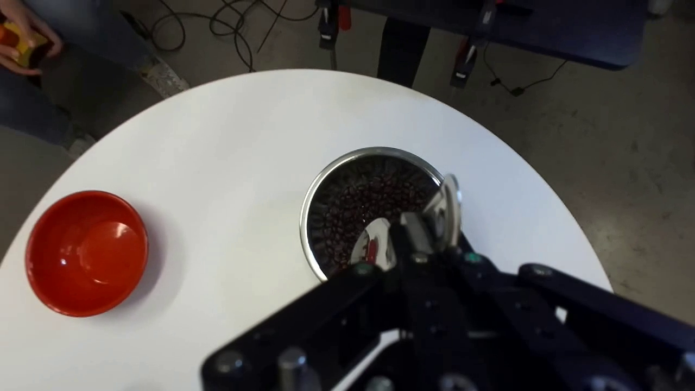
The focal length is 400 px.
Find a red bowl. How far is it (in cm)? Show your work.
Location: (88, 239)
Opposite edges: (86, 191), (86, 316)
Size in pixels = 316 - 191 = 125 px
Real size: about 16.2 cm
Distance = focal length * real size / size in pixels = 400 * 16.2 / 125 = 51.8 cm
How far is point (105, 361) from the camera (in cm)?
55.9
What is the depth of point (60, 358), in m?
0.562
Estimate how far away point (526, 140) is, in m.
1.341
